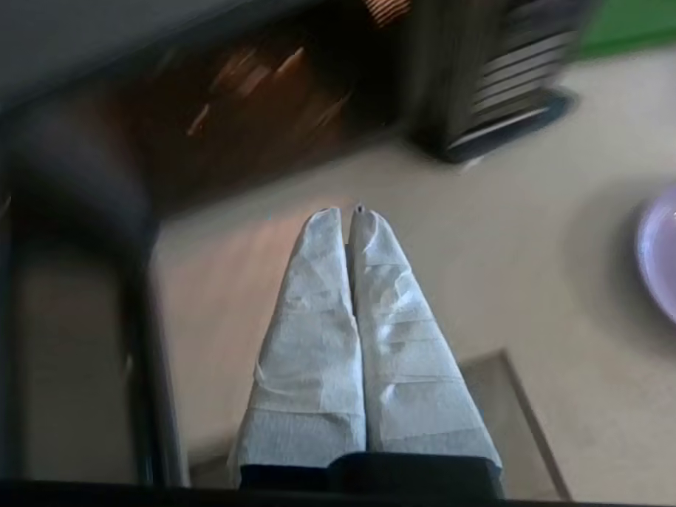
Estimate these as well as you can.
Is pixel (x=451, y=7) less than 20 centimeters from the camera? no
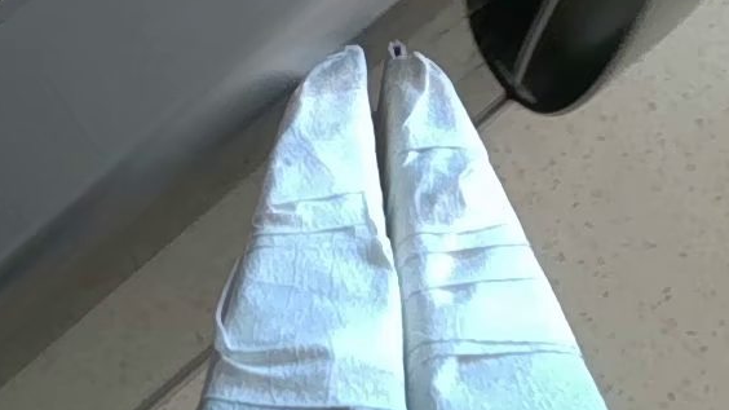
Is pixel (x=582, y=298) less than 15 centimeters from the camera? no
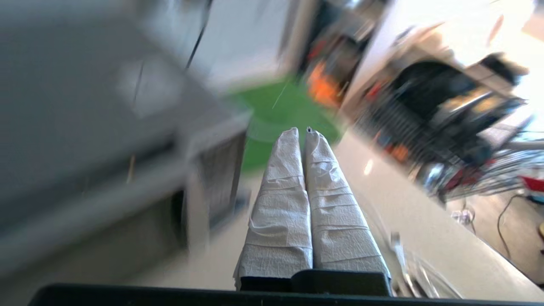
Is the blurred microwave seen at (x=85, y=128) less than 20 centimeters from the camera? no
